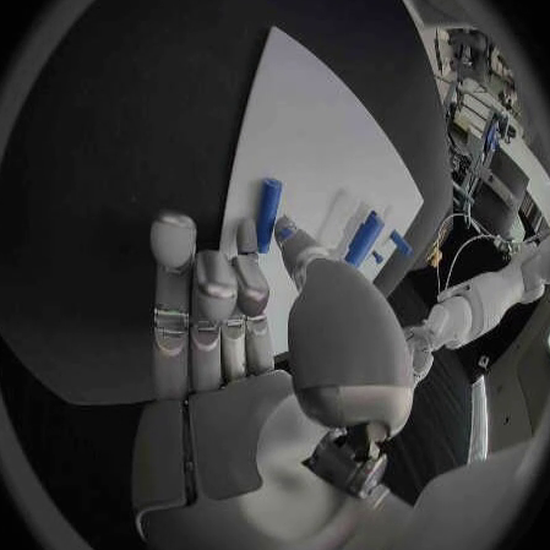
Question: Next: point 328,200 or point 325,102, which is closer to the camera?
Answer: Point 325,102

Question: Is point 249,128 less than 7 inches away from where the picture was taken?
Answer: Yes

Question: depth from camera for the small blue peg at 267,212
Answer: 4.8 inches

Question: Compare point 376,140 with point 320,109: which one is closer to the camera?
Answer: Point 320,109

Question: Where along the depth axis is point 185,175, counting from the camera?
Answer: 3.8 inches

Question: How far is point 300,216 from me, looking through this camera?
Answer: 6.1 inches

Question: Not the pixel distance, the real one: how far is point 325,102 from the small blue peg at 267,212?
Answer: 3.3 inches

